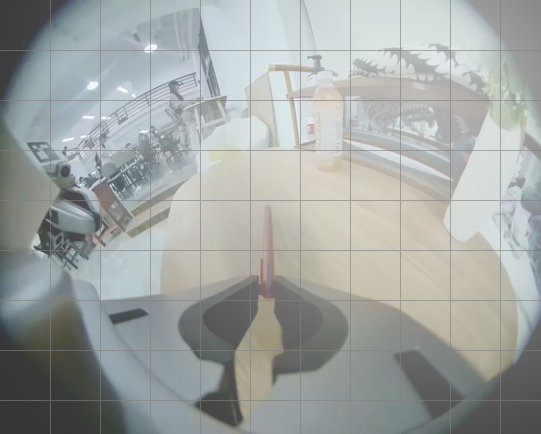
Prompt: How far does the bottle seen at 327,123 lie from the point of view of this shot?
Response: Roughly 0.215 m from the viewpoint.

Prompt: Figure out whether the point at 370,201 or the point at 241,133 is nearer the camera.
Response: I'd say the point at 370,201.

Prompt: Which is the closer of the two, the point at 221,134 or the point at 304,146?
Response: It looks like the point at 304,146 is nearer.

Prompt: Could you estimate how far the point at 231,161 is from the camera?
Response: Depth: 0.538 m.

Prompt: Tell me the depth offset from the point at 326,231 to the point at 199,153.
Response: Around 1.153 m, I think.

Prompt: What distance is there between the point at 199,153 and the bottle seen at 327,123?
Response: roughly 1.549 m

